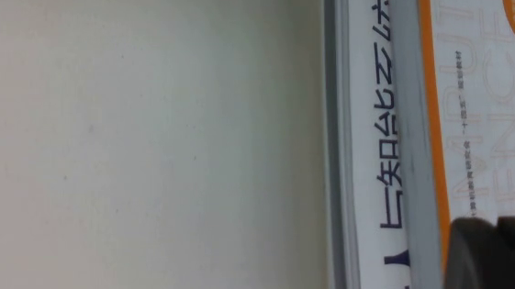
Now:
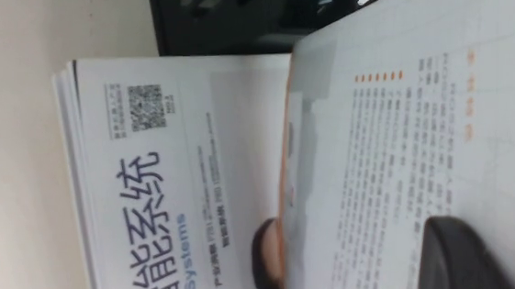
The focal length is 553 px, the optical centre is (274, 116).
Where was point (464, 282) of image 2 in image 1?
on the gripper
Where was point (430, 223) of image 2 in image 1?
on the gripper
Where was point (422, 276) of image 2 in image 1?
on the gripper
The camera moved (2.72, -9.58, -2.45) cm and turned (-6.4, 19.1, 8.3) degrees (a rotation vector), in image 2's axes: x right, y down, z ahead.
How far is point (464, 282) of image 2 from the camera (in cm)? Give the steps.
Same point in image 1: it moves with the camera, so can't triangulate
Depth ≈ 8.4 cm
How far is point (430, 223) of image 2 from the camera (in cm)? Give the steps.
Same point in image 1: it moves with the camera, so can't triangulate
Depth ≈ 10.9 cm
